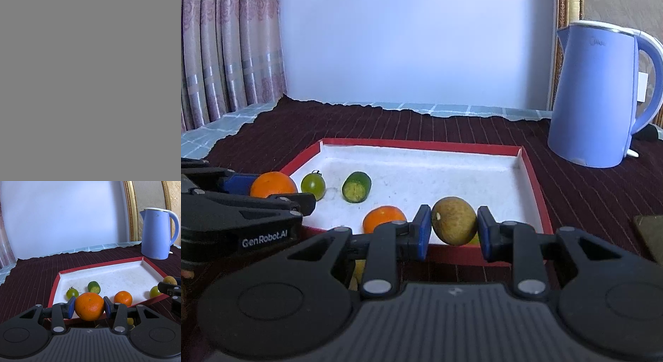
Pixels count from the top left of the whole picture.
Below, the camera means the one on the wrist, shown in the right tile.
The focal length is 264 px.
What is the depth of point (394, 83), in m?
0.980
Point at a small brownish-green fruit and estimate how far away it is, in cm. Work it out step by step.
Pixel: (454, 220)
Edges: (451, 196), (456, 246)
Apparent span = √((456 − 451)² + (246 − 196)²) = 50 px
Real span ≈ 2.6 cm
Depth = focal length × real span ÷ apparent span = 264 × 2.6 ÷ 50 = 13.7 cm
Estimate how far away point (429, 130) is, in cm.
52.3
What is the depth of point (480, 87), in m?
0.903
